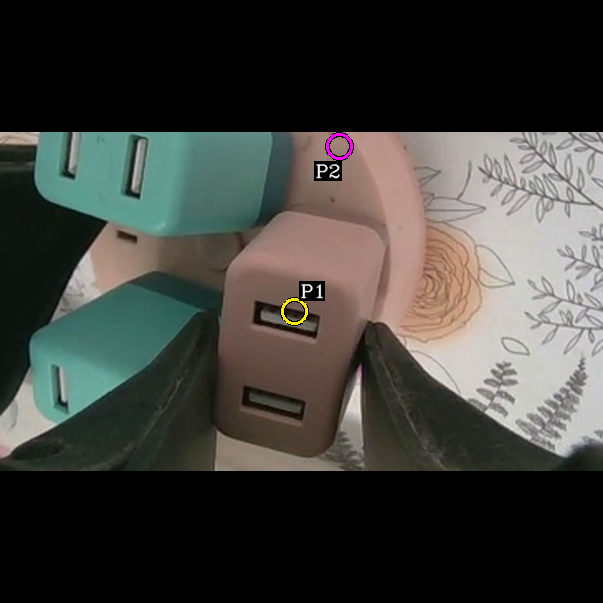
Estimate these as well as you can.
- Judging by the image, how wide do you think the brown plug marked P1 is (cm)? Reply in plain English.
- From the image, the width of the brown plug marked P1 is estimated at 2.6cm.
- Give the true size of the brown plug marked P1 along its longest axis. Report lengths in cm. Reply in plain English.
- The object referred to as the brown plug marked P1 is roughly 5.0cm long.
